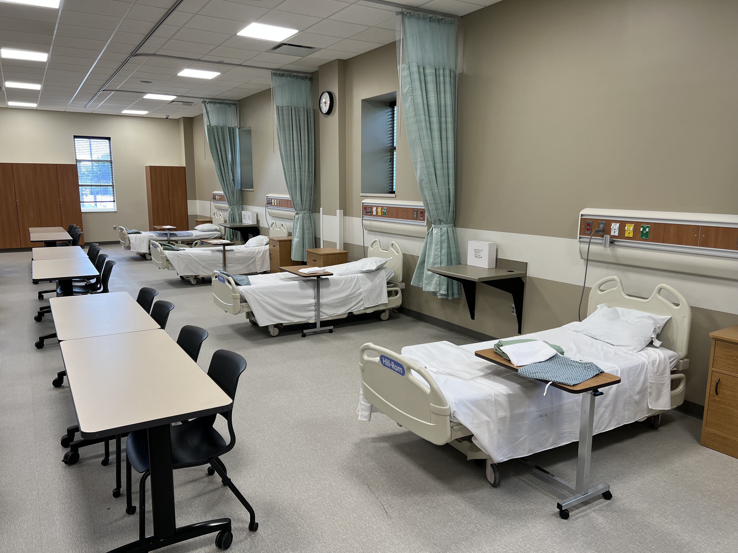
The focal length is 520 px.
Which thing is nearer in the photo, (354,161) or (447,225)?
(447,225)

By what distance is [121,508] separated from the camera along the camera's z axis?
2436mm

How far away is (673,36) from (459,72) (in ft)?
6.56

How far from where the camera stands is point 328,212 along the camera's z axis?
7070 mm

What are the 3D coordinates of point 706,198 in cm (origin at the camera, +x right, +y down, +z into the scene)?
(207, -48, 319)

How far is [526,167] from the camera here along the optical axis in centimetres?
435

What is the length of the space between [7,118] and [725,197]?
42.7 feet

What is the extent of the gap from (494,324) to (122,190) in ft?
35.4

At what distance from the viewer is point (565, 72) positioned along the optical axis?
3977mm

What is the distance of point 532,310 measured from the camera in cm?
444

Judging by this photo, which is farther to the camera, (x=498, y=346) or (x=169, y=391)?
(x=498, y=346)

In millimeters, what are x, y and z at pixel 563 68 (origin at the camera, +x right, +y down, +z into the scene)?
(1490, -1601, 3994)

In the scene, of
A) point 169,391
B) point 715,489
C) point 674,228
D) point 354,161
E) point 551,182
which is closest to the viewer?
point 169,391

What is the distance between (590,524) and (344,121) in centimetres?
547

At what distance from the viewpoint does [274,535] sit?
88.9 inches

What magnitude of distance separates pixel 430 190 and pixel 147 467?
352 centimetres

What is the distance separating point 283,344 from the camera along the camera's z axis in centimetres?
505

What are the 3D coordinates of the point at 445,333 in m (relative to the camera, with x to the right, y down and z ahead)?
(0.79, 0.58, 5.36)

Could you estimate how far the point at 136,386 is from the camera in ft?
6.99

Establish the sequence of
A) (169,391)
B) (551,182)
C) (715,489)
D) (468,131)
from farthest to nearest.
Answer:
1. (468,131)
2. (551,182)
3. (715,489)
4. (169,391)

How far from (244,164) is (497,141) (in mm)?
6821

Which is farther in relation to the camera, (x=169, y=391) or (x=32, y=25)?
(x=32, y=25)

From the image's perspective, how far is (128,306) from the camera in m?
3.64
